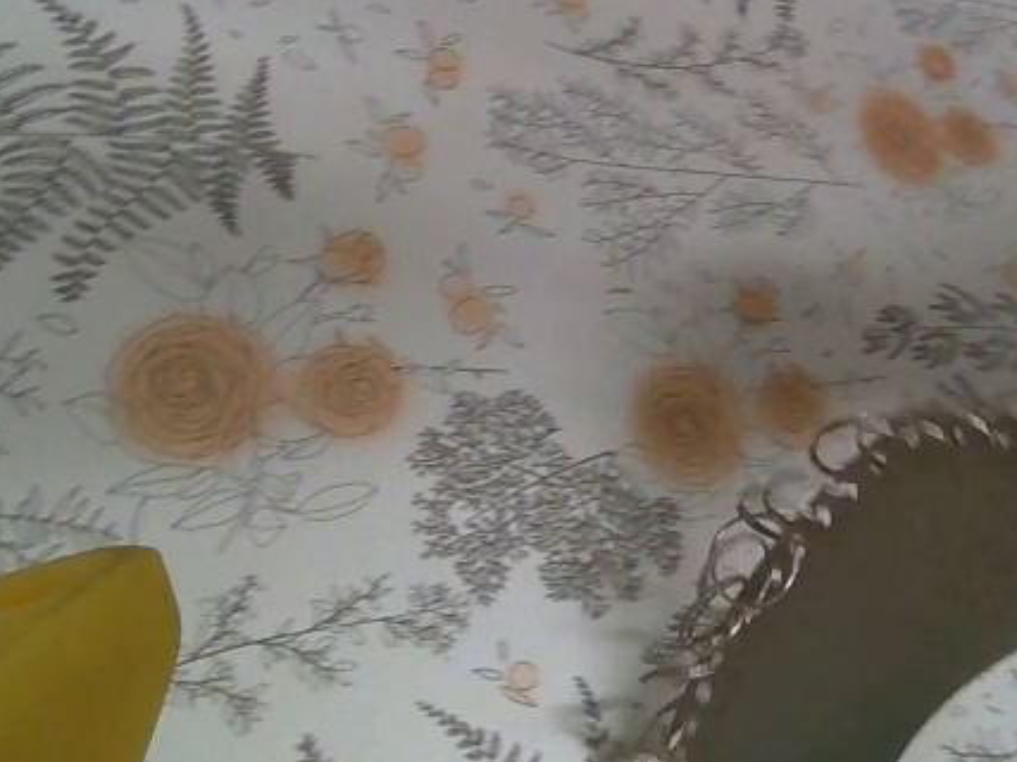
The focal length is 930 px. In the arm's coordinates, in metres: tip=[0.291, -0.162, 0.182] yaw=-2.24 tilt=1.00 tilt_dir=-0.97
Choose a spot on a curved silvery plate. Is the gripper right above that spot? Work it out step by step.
Curved silvery plate: pixel (925, 565)
Where the gripper would land: (340, 674)
Error right in the image ~ 0.111 m
Error up in the image ~ 0.019 m
Image right, in the arm's axes = (cos(yaw), sin(yaw)) = (cos(-2.24), sin(-2.24)) = (-0.620, -0.784)
Image up, in the arm's axes = (-sin(yaw), cos(yaw)) = (0.784, -0.620)
Move = error right * image right + error up * image up = 0.111 * (-0.620, -0.784) + 0.019 * (0.784, -0.620) = (-0.054, -0.099) m
Target = tip + move = (0.291, -0.162) + (-0.054, -0.099) = (0.237, -0.261) m
Length of the move = sqrt((-0.054)**2 + (-0.099)**2) = 0.113 m
Lined up (within 0.02 m)? 0.113 >= 0.02, so no
